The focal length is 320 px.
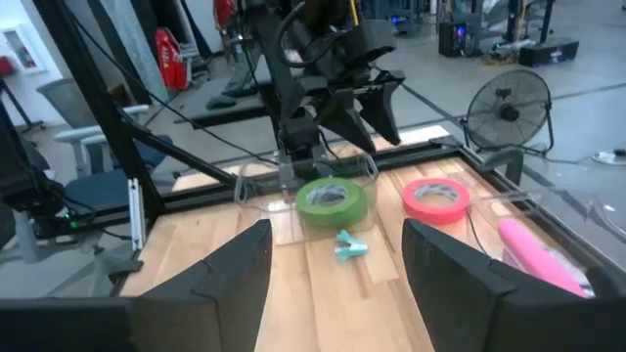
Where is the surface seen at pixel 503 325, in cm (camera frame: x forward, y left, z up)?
(5.9, -3.6, -2.8)

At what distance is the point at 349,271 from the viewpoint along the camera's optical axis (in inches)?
20.00

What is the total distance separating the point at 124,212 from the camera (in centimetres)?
75.3

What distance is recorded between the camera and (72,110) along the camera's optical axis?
196.4 cm

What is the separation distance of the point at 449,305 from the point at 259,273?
4.8 centimetres

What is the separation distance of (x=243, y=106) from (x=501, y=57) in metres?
4.485

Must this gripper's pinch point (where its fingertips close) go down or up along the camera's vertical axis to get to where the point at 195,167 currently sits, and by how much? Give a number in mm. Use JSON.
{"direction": "up", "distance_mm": 41}

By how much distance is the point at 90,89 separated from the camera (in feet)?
1.908

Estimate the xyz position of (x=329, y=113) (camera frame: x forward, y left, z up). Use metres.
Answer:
(0.370, -0.022, 0.075)

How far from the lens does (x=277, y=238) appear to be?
22.71 inches

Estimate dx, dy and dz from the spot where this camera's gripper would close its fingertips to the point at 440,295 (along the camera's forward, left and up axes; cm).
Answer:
(-2.9, -2.3, -1.1)

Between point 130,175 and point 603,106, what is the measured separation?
3587mm

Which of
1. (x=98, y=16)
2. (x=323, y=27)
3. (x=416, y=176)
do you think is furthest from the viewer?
(x=98, y=16)

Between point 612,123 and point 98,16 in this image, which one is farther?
point 98,16

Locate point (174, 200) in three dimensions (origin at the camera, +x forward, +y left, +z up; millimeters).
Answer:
(765, 328, -55)

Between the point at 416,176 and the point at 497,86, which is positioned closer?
the point at 416,176

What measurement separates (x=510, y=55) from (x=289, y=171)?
4755 millimetres

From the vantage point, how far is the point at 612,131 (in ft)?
7.630

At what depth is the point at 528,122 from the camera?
2173mm

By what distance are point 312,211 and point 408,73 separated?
4497mm

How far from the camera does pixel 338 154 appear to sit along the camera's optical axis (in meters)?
0.772

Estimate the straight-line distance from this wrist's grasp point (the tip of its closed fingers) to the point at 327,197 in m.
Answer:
0.513

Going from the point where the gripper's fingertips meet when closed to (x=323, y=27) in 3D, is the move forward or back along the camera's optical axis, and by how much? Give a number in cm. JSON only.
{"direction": "forward", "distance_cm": 27.3}

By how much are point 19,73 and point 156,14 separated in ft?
7.284

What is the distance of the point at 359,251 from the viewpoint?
52.8cm

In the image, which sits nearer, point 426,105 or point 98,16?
point 426,105

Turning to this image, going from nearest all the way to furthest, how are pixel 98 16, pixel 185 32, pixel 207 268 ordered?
pixel 207 268 → pixel 98 16 → pixel 185 32
